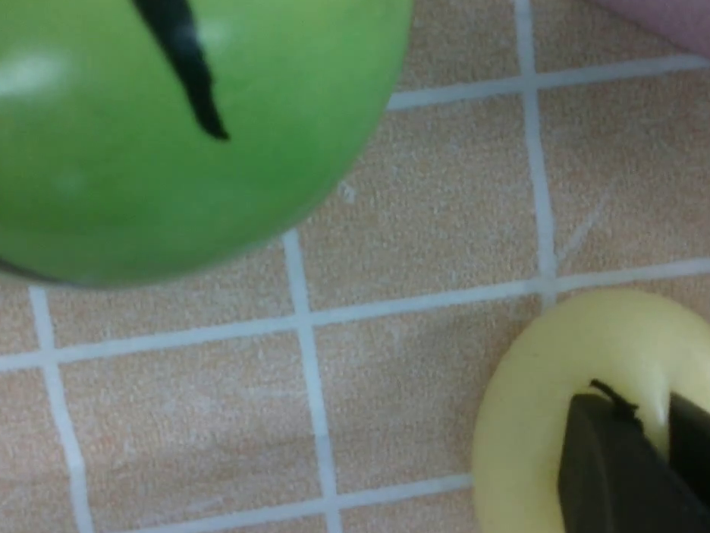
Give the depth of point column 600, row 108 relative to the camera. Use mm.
About 126 millimeters
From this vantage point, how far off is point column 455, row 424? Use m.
About 0.133 meters
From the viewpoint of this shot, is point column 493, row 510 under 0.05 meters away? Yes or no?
No
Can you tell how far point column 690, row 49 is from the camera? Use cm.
About 12.5 centimeters
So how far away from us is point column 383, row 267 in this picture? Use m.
About 0.128 meters
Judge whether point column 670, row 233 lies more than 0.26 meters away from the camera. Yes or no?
No
